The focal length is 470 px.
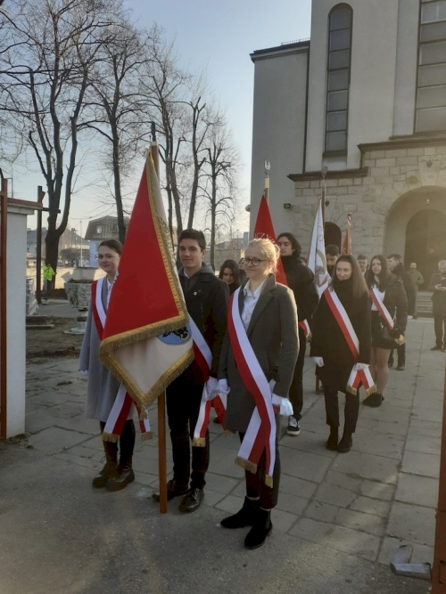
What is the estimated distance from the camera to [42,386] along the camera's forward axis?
21.7 feet

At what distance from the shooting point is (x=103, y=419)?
3.59 metres

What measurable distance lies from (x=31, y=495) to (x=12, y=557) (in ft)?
2.46

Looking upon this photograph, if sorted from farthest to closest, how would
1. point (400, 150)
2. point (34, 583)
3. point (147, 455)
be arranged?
point (400, 150), point (147, 455), point (34, 583)

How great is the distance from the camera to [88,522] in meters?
3.15

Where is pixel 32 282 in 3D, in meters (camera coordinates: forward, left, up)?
(13.45, 5.45, 0.41)

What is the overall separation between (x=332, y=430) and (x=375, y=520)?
51.6 inches

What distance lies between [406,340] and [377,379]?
218 inches

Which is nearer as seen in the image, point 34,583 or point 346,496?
point 34,583

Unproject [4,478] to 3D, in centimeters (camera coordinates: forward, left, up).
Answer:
(377, 175, -146)

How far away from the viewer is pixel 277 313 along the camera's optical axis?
118 inches

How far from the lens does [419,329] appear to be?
41.0ft

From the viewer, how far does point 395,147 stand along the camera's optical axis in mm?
16062

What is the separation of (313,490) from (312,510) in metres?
0.32

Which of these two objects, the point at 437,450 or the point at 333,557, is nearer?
the point at 333,557

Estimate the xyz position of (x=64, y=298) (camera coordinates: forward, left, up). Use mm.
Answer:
(21578, 7267, -82)

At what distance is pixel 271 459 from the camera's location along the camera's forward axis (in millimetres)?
2906

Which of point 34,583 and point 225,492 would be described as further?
point 225,492

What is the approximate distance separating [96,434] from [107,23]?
9.51 metres

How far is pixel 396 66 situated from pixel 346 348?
15.5 metres

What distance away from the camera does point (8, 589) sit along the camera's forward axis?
8.21 feet

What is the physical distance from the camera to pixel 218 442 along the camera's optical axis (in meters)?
4.70

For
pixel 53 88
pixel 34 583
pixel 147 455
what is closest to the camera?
pixel 34 583
